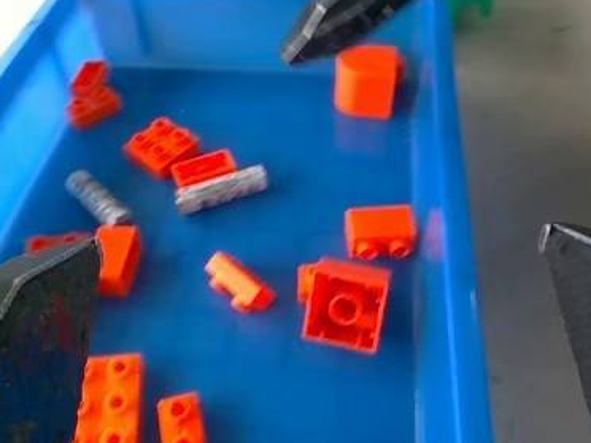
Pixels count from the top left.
Q: Tell me the distance from the viewpoint to point <377, 346>.
A: 24.9 centimetres.
Q: Estimate the real-world distance between point <48, 405> and point <193, 304>.
A: 20.2 centimetres.
Q: Assess if point <48, 405> is at a larger distance from the camera than point <158, 369>.
A: No.
Q: What's the distance from my viewpoint to point <193, 304>?
A: 27.7 centimetres.
